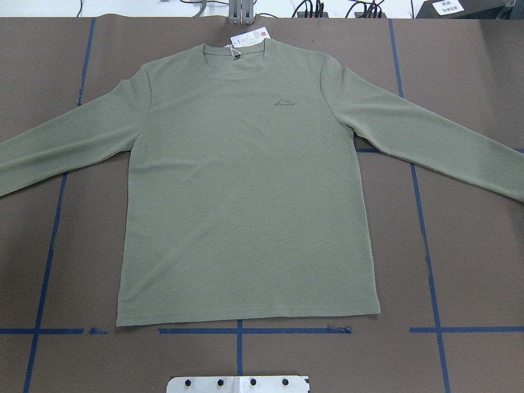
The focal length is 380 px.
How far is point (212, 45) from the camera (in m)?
1.014
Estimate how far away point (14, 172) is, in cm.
86.8
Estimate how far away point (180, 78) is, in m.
0.969
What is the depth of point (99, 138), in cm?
89.3
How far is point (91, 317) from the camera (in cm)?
76.2
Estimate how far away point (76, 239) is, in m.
0.821
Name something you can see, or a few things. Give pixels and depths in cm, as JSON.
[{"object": "white paper clothing tag", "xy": [258, 35], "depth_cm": 102.0}, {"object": "aluminium frame post", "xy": [240, 12], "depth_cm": 99.0}]
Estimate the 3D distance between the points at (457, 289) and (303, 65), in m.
0.636
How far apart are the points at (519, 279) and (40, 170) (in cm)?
107.0
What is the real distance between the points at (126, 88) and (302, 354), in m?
0.725
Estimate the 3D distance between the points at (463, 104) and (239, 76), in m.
0.561
